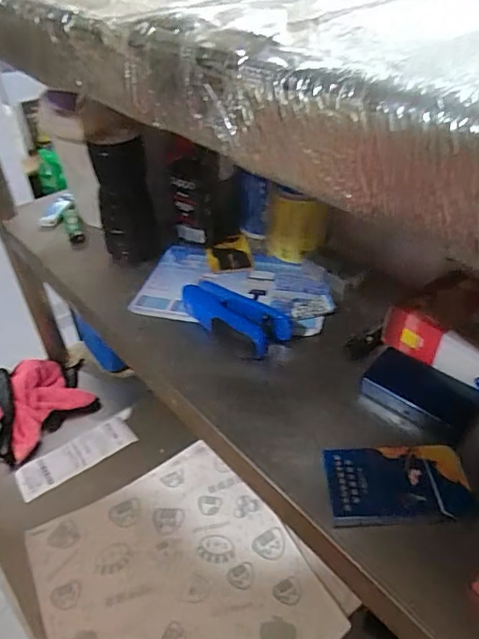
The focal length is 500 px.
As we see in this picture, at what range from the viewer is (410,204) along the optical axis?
0.540ft

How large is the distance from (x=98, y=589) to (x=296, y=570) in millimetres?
222

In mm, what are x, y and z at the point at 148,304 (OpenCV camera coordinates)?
(-98, -17, 540)

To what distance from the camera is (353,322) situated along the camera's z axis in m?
0.51

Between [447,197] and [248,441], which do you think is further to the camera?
[248,441]

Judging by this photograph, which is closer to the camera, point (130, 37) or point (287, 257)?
point (130, 37)

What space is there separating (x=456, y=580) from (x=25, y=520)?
532 mm

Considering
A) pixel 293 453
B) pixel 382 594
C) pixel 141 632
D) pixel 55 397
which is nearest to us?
pixel 382 594

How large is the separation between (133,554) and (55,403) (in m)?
0.29

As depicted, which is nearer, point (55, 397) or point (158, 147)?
point (158, 147)

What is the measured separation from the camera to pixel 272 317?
48.1 cm

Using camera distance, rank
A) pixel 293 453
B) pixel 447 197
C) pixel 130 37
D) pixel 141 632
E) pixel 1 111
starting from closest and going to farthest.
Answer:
pixel 447 197
pixel 130 37
pixel 293 453
pixel 141 632
pixel 1 111

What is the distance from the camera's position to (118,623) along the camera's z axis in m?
0.53

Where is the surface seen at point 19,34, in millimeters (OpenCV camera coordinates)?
(-148, -192, 336)

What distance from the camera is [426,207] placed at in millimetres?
160

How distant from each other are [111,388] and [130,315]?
1.091ft

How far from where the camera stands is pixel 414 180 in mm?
159

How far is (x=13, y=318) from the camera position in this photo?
4.261 ft

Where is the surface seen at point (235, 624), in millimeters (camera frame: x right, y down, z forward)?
(-4, 322, 527)

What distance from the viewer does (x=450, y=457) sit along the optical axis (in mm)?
372

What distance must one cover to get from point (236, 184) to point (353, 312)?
8.70 inches

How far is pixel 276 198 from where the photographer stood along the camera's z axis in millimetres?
557

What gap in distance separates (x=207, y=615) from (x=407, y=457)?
313mm
